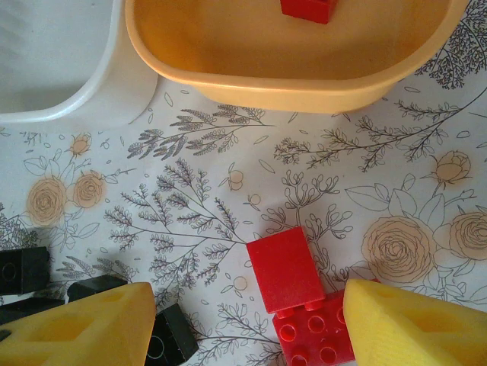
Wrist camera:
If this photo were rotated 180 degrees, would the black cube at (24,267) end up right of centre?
Yes.
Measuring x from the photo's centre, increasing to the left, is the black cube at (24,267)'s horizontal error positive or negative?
Positive.
